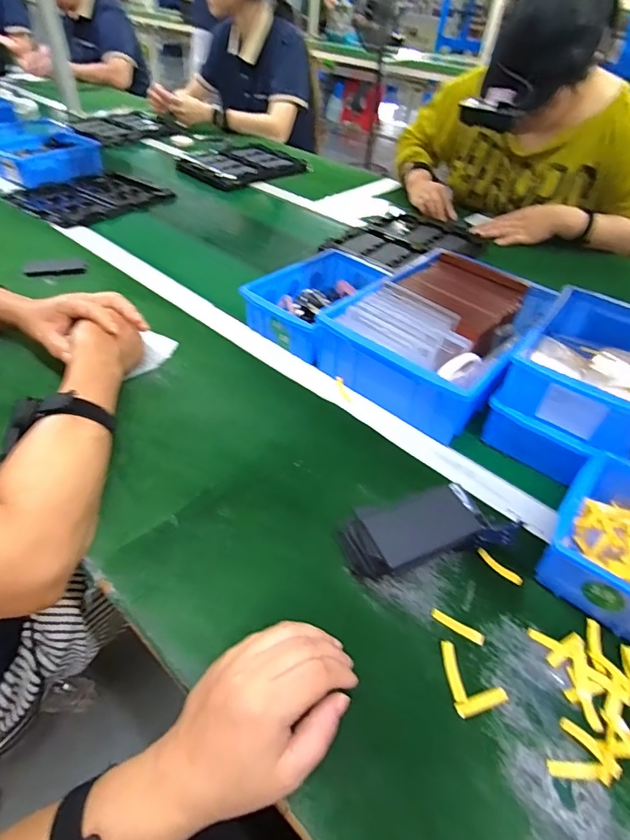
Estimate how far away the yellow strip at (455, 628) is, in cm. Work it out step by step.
Opposite edges: (430, 613), (484, 642)
Actual span ~ 4.8 cm
Span in pixels = sqrt((484 - 430)**2 + (642 - 613)**2) = 61 px
Focal length ~ 450 px
Distance = focal length * actual span / span in pixels = 450 * 4.8 / 61 = 35.4 cm
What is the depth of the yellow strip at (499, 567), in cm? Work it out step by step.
Opposite edges: (477, 551), (521, 585)
Actual span ~ 4.8 cm
Span in pixels = sqrt((521 - 477)**2 + (585 - 551)**2) = 56 px
Distance = focal length * actual span / span in pixels = 450 * 4.8 / 56 = 38.6 cm
